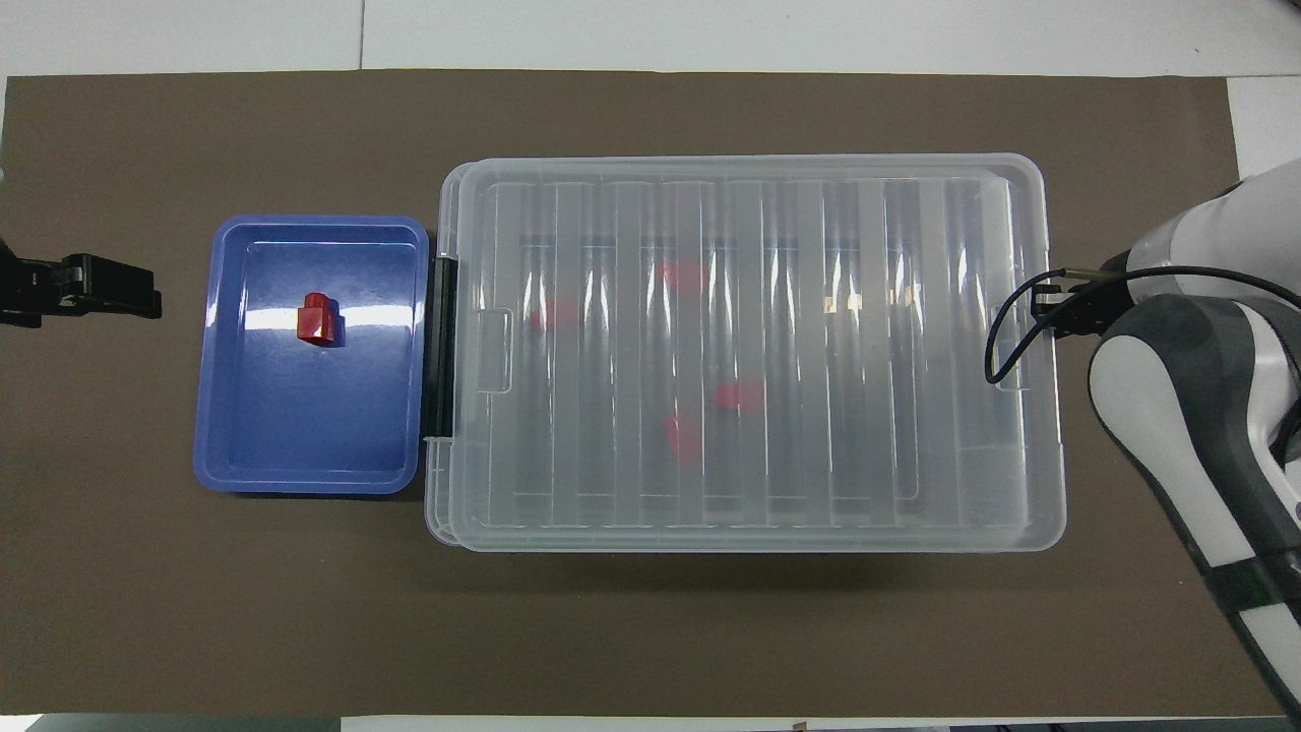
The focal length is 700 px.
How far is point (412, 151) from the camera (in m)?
0.888
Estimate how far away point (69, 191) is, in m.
0.887
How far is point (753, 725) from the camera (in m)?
0.812
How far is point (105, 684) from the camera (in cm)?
81.3
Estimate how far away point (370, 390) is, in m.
0.847
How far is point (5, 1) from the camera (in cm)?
92.4
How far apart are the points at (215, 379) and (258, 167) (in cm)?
27.5
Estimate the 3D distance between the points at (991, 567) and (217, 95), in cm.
113.9
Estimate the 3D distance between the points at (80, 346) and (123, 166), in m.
0.234
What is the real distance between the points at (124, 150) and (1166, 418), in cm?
112.2
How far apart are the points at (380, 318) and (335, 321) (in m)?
0.053
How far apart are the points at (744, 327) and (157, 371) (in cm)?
72.1
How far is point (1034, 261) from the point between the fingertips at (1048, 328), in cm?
7.2
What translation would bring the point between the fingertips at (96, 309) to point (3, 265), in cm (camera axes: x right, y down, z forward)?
4.1, -1.6, -12.0
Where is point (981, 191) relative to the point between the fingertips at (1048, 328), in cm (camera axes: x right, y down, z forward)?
-6.4, -14.0, 0.6
